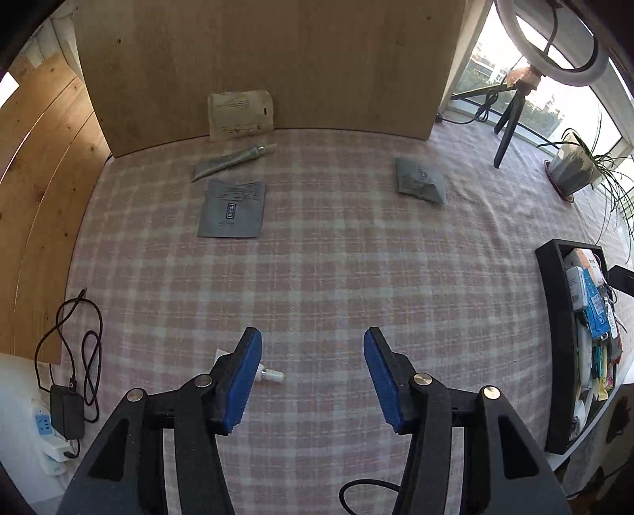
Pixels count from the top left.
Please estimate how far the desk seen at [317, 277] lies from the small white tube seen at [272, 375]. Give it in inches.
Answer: Around 3.8in
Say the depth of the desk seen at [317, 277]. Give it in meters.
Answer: Around 0.223m
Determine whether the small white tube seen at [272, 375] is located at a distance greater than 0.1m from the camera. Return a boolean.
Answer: True
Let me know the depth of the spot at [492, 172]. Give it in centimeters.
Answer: Around 29.5cm
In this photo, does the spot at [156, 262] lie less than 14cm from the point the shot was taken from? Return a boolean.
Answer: False
